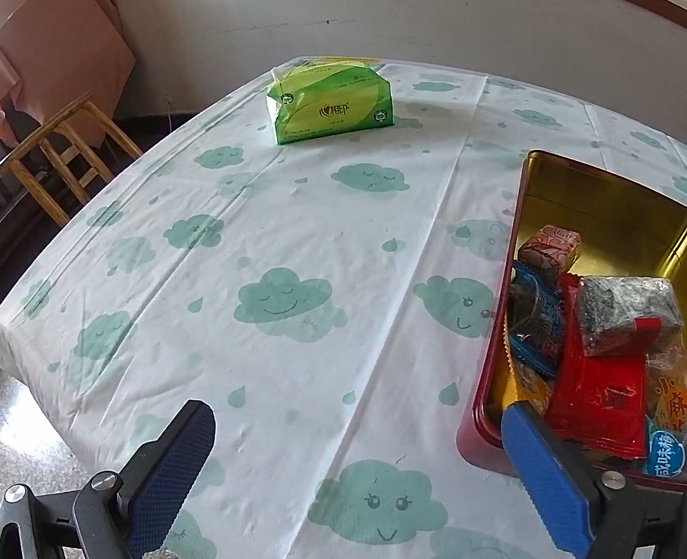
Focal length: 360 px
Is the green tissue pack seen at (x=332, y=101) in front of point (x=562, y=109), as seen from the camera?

yes

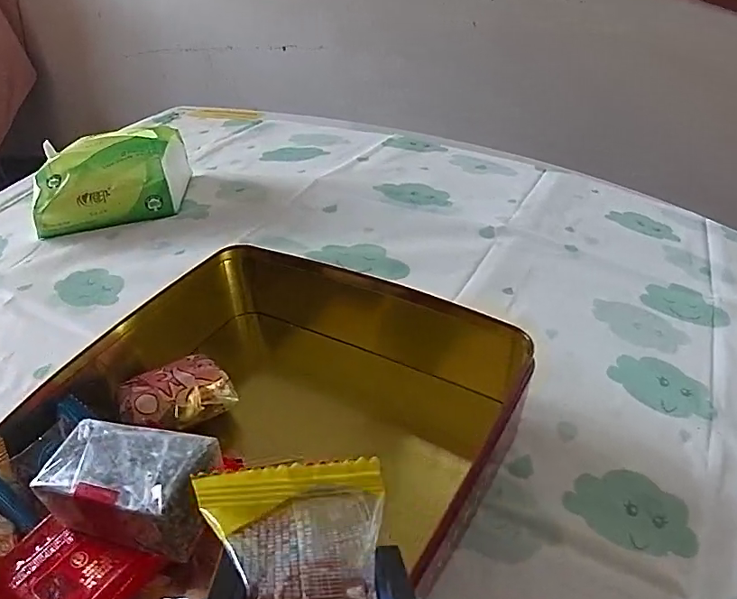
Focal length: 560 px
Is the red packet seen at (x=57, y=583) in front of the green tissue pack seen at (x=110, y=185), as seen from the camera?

yes

